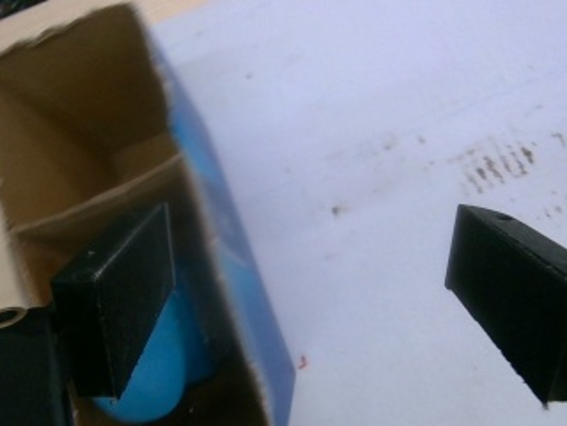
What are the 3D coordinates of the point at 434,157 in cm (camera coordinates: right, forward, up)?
(13.7, 35.2, 5.1)

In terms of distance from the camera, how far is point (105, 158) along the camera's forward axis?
33.9 cm

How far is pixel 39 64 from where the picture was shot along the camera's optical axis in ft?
0.73

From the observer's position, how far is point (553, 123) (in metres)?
0.35

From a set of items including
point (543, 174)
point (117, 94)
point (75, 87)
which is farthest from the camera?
point (543, 174)

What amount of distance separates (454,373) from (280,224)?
193 mm

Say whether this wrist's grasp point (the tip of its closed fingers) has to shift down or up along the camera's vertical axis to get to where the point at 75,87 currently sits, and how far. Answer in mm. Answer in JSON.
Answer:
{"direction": "up", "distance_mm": 91}

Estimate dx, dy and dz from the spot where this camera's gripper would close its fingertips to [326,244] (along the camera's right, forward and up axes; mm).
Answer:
(31, 231, -21)

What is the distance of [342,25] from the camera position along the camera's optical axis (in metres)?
0.37

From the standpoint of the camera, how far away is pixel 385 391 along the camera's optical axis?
12.78 inches

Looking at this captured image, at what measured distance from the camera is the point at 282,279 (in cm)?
34.1

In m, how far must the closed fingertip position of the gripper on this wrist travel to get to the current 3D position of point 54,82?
0.22

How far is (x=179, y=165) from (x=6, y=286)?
28.1cm

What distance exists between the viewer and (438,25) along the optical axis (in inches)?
14.60

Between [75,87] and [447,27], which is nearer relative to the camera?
[75,87]

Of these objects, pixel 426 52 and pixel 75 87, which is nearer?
pixel 75 87

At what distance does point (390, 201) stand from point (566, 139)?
0.551 feet

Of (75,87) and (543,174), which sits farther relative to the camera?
(543,174)

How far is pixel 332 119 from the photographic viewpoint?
1.184ft

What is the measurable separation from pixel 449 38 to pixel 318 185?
19.1 cm

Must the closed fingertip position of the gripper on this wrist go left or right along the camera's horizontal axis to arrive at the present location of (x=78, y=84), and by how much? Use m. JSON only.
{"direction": "left", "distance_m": 0.144}

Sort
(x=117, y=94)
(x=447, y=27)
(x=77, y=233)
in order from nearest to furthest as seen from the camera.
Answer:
(x=77, y=233)
(x=117, y=94)
(x=447, y=27)

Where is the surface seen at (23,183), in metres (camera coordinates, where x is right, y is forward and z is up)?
(-0.145, 0.209, 0.016)

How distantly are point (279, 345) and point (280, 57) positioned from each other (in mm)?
264

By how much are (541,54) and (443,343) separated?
0.924 feet

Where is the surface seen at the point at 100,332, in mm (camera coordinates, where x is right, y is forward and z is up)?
(-33, 68, -22)

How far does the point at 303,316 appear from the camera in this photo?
1.100 feet
